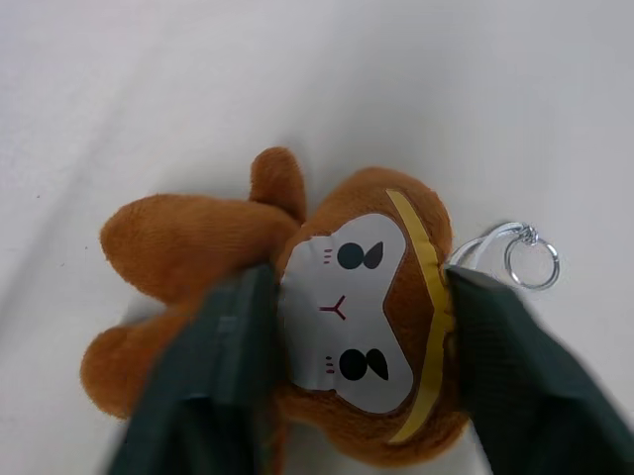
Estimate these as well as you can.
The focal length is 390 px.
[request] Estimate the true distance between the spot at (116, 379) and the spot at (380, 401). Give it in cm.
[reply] around 6.3 centimetres
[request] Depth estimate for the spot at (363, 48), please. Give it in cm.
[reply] around 15.4 centimetres
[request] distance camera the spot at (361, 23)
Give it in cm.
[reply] around 15.7 centimetres
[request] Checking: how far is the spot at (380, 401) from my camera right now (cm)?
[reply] around 8.2 centimetres
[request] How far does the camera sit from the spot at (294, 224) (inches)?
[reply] around 4.4 inches
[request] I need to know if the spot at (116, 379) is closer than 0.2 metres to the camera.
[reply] yes
